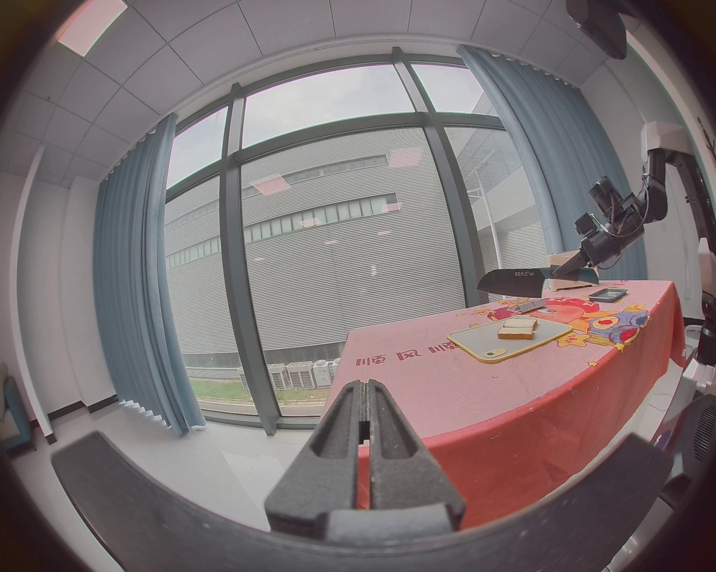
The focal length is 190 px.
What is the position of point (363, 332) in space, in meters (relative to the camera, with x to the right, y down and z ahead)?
(0.022, 0.168, 0.676)

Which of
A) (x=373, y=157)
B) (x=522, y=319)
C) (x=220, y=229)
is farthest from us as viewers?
(x=373, y=157)

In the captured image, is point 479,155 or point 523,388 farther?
point 479,155

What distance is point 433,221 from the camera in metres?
1.151

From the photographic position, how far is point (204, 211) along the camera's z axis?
1.191m

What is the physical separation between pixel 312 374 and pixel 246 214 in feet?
3.930

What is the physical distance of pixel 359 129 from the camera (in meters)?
1.124

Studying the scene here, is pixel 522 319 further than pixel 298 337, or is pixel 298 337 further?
pixel 298 337

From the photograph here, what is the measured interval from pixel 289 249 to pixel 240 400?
3.975 ft

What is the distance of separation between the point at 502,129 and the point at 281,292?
2110 millimetres

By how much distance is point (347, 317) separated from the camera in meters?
1.198

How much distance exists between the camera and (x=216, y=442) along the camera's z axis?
0.919m

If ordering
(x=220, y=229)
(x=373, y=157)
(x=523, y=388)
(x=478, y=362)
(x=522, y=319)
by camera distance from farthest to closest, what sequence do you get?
(x=373, y=157) > (x=220, y=229) > (x=522, y=319) > (x=478, y=362) > (x=523, y=388)

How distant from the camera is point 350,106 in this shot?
44.44 inches

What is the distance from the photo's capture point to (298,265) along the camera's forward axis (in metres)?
1.202

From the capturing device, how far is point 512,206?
3.541 feet

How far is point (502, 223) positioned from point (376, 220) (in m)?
0.871

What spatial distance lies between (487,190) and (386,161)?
2.368ft

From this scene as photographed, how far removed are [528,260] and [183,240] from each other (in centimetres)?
261.1

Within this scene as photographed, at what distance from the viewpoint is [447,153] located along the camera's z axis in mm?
986

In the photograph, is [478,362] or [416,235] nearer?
[478,362]

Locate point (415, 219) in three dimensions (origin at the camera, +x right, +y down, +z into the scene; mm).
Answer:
(365, -408, 1157)

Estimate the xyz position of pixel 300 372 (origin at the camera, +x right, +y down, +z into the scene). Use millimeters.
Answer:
(-380, 593, 1223)
